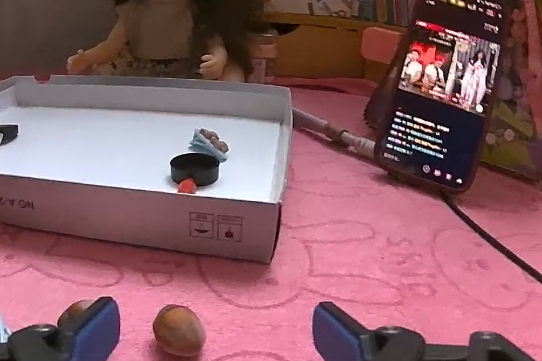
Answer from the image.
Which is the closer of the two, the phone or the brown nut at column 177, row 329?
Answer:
the brown nut
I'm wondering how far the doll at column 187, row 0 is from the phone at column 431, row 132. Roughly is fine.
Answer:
roughly 12 inches
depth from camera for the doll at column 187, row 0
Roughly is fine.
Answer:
roughly 18 inches
